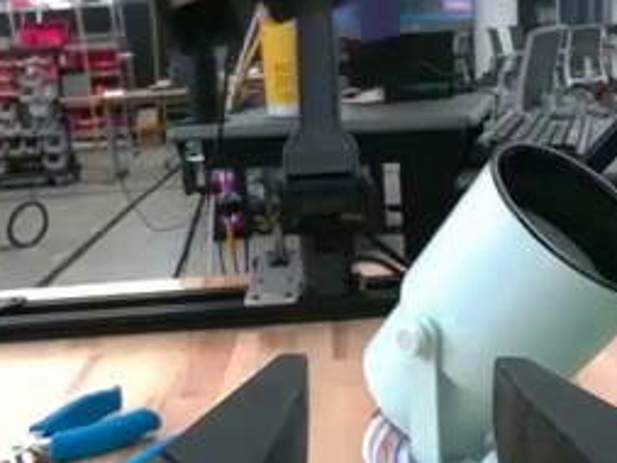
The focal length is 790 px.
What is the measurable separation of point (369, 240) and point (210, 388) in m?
0.230

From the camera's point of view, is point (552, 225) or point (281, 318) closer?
point (552, 225)

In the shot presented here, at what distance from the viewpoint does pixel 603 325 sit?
0.315m

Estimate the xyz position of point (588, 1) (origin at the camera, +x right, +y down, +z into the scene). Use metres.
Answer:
(1.563, -1.281, 4.369)

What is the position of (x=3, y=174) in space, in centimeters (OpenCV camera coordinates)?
(-179.0, -33.5, 469.6)

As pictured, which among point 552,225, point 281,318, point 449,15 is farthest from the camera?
point 449,15

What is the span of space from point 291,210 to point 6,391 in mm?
287

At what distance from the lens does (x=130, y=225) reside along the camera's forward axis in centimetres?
386.0

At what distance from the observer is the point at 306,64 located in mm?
696

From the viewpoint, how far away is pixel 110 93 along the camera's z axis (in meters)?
4.562

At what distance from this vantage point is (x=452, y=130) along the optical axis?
103.2 centimetres

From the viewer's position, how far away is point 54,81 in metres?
4.605

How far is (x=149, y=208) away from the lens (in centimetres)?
406.1

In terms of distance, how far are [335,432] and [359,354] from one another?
0.409 ft

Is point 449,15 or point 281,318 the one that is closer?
point 281,318

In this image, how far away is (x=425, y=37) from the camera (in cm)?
127.7

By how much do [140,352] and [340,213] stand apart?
218mm

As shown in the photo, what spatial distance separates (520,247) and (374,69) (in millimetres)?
1000

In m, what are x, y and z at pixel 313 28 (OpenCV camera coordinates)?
(0.005, -0.175, 0.685)

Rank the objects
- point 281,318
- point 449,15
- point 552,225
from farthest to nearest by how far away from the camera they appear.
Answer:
point 449,15
point 281,318
point 552,225

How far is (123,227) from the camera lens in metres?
3.854

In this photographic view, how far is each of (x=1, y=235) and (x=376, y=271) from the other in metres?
3.629
